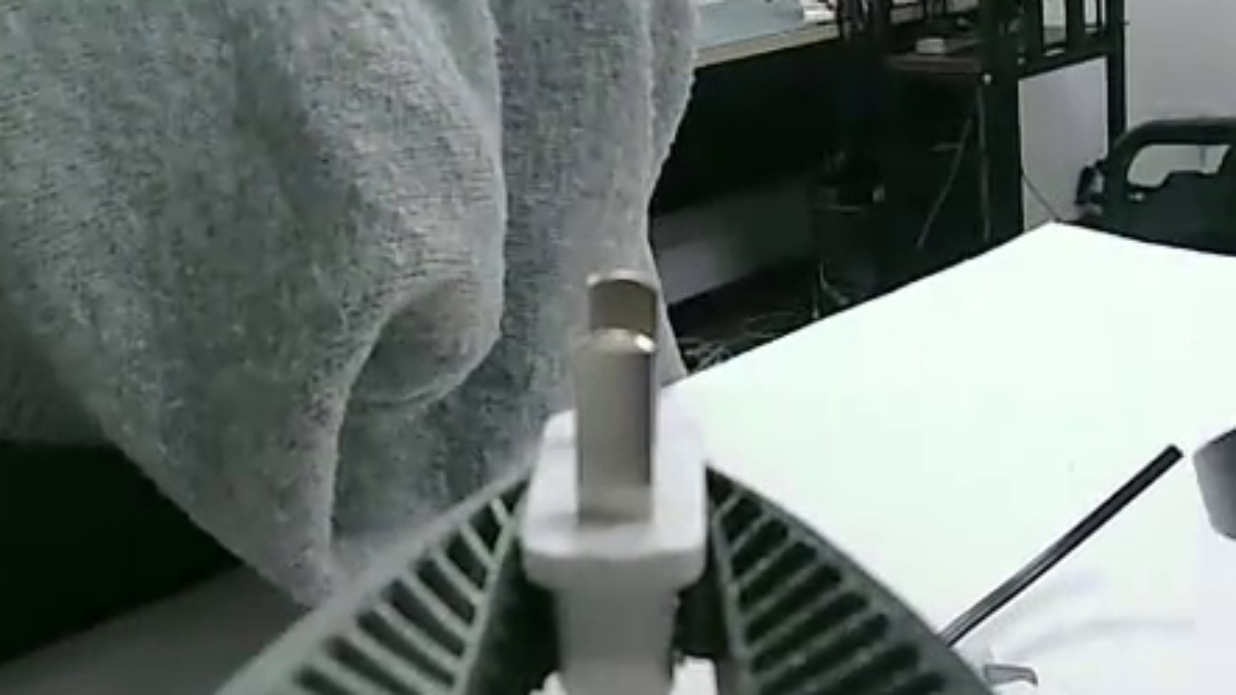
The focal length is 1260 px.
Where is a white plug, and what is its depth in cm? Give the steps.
Pixel: (615, 503)
Edges: (525, 562), (704, 562)
Span in pixels = 704 - 525 = 179 px
Actual span ≈ 1.6 cm
Depth = focal length × actual span / span in pixels = 1260 × 1.6 / 179 = 11.3 cm
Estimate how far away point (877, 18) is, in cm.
233.2
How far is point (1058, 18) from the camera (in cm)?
230.1
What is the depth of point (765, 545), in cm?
11.6
